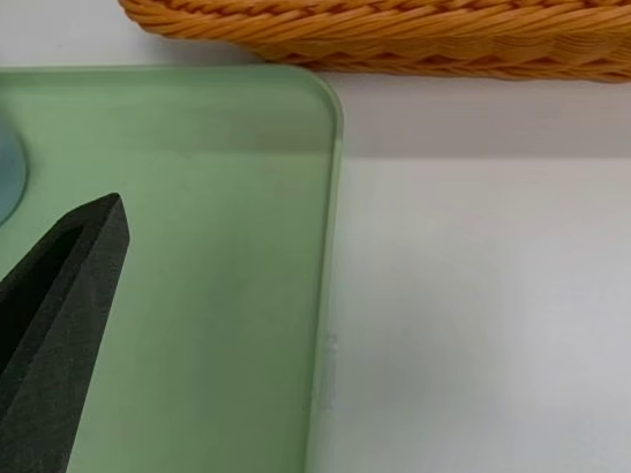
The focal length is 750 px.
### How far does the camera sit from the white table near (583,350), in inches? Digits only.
11.8

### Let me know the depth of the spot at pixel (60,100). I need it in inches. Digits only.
15.4

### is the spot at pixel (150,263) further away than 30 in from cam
No

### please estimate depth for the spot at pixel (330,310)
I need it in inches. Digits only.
12.8

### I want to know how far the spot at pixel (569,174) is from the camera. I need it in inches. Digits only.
13.0

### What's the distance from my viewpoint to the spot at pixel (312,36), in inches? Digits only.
11.3

